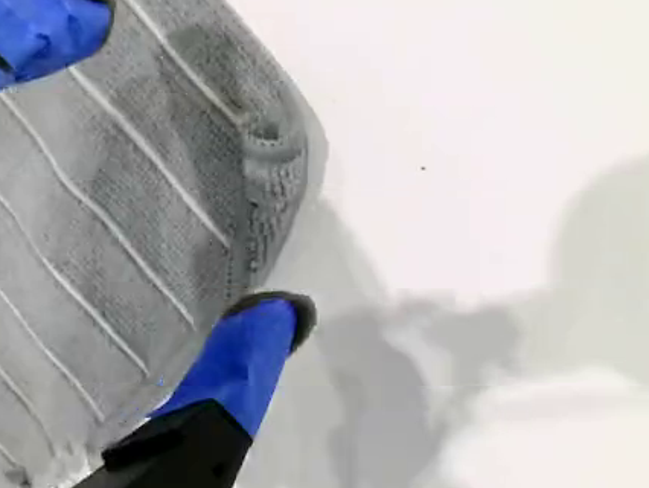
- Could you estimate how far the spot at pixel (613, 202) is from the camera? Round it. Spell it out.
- Fourteen centimetres
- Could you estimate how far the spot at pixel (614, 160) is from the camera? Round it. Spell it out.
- Fourteen centimetres
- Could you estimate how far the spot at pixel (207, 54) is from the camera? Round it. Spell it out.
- Seventeen centimetres
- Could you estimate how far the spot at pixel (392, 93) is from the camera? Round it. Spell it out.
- Fifteen centimetres
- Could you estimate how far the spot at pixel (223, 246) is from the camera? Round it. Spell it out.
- Eighteen centimetres
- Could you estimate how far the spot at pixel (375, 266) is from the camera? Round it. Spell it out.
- Seventeen centimetres
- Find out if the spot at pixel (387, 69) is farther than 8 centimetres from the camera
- Yes
